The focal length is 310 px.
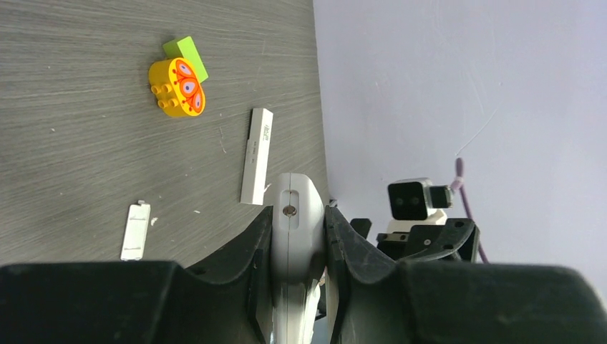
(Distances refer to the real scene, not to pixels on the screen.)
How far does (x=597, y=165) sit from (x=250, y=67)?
0.685 metres

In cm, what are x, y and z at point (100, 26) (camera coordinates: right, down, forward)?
(-18.7, -13.5, 28.2)

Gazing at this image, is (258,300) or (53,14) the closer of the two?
(258,300)

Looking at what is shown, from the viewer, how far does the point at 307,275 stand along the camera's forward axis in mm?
111

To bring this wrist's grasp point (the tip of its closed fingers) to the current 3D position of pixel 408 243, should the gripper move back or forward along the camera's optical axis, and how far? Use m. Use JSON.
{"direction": "forward", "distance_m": 0.135}

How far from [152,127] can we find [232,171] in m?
0.147

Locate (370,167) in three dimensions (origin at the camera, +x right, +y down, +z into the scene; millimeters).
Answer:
(169, -13, 781)

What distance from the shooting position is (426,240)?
275mm

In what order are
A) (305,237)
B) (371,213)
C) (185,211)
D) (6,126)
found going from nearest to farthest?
(305,237), (6,126), (185,211), (371,213)

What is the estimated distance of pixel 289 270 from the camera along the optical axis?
10.9 cm

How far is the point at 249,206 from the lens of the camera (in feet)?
1.643

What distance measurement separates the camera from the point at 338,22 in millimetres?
711

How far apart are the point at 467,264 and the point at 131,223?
342mm

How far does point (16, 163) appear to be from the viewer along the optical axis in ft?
0.754

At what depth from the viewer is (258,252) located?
0.089m

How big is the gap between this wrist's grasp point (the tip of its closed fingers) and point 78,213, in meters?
0.229

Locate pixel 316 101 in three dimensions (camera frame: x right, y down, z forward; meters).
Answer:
(0.029, -0.169, 0.734)

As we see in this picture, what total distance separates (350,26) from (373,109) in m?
0.196

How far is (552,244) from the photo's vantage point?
67.0 cm

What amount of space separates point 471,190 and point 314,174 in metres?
0.361

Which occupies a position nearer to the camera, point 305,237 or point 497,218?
point 305,237

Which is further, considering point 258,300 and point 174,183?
point 174,183

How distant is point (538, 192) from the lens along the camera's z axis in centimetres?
65.1

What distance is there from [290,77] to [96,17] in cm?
37.9

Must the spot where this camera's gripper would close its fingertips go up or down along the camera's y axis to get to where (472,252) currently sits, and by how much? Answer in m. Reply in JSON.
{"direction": "down", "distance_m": 0.046}

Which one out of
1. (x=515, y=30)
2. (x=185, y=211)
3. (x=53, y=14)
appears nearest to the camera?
(x=53, y=14)

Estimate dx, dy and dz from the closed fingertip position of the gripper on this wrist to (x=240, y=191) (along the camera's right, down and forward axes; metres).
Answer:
(-0.094, 0.011, 0.330)
